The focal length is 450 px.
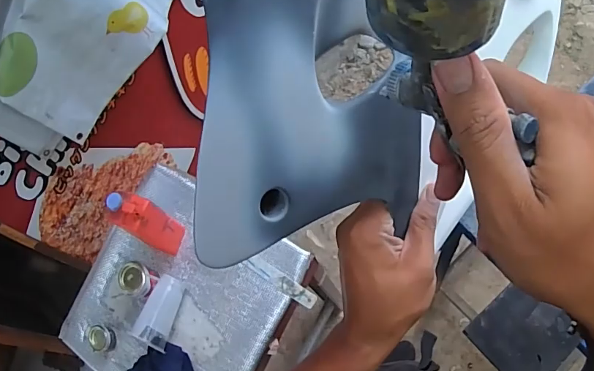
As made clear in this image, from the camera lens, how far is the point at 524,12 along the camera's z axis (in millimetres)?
432

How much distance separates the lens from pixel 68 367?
4.771 feet

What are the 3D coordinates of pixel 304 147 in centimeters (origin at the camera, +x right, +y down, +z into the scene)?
(0.5, -2.4, 28.9)

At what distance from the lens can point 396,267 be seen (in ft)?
1.169

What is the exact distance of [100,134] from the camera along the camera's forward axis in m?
1.100

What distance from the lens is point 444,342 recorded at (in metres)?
1.464

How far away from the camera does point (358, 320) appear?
0.372 meters

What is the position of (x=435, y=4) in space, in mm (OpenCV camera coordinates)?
(41, -58, 129)

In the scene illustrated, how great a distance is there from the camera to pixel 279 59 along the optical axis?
0.859 ft

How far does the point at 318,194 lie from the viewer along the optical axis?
30.6 centimetres

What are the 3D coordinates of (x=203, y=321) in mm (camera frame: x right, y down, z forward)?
(-212, 281, 923)

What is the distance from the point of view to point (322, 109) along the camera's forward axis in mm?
290
